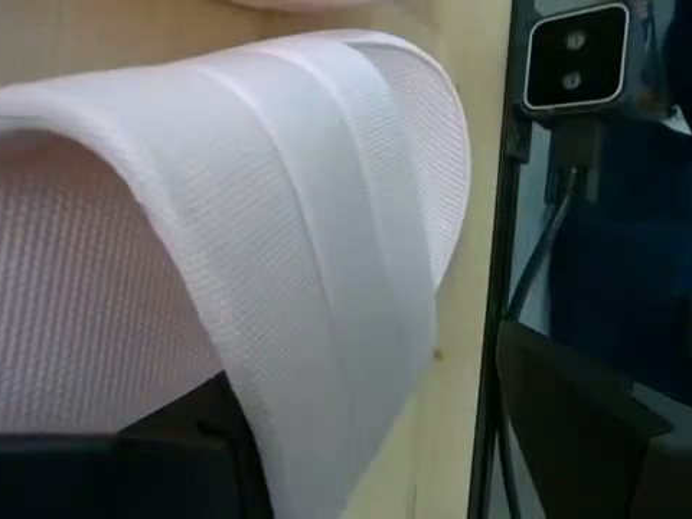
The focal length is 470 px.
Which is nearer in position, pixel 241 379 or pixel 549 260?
pixel 241 379

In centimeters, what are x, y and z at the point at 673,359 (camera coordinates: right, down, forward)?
(43.5, 13.3, 58.8)

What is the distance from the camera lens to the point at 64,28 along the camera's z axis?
0.367 ft

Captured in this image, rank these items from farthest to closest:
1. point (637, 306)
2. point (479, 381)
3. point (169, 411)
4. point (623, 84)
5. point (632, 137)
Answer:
1. point (632, 137)
2. point (637, 306)
3. point (479, 381)
4. point (623, 84)
5. point (169, 411)

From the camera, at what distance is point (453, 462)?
0.810 feet

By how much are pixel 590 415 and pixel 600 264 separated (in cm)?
63.2

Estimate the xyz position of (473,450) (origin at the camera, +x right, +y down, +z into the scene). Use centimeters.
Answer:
(7.3, 10.9, 26.1)

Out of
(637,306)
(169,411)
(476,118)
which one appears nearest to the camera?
(169,411)

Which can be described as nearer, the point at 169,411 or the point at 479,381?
the point at 169,411

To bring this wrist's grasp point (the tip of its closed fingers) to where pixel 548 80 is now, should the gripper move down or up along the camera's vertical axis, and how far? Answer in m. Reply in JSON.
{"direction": "up", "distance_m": 0.103}

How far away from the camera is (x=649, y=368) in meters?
0.614

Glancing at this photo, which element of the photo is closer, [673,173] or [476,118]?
[476,118]

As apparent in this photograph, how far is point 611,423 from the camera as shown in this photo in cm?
6.1

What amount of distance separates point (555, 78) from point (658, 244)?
19.66 inches

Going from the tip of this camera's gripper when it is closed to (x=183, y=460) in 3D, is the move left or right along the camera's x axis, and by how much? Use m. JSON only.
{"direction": "left", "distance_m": 0.033}

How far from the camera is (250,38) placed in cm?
14.1

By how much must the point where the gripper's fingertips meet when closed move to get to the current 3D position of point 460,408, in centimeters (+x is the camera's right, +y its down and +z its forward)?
(4.5, 6.0, 13.8)

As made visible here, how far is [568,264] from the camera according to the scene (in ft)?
2.102

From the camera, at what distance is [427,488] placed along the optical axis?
23.3 centimetres

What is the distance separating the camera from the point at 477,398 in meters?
0.259

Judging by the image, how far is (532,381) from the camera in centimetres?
8.4

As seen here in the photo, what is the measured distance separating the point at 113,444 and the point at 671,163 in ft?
2.607

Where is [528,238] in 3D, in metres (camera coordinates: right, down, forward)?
(0.106, -0.012, 0.264)

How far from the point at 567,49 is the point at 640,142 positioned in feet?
2.012

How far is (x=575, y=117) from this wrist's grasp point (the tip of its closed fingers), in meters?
0.157

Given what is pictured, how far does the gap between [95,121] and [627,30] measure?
0.211m
